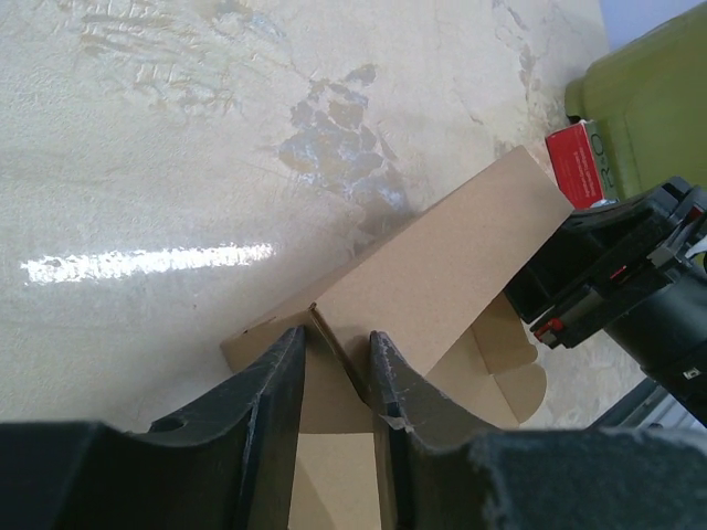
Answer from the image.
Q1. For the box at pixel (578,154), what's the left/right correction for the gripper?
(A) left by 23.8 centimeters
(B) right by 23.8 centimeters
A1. B

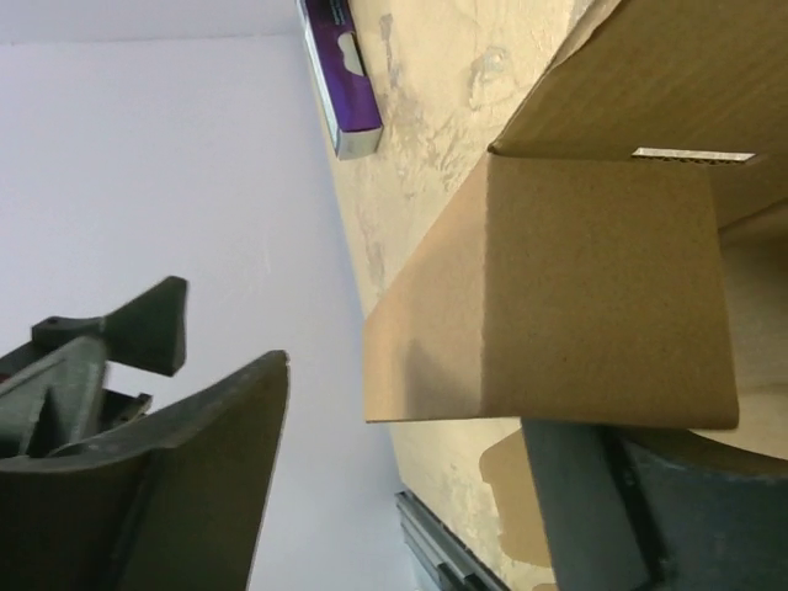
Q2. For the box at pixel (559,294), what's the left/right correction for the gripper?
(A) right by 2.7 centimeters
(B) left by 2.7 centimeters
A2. A

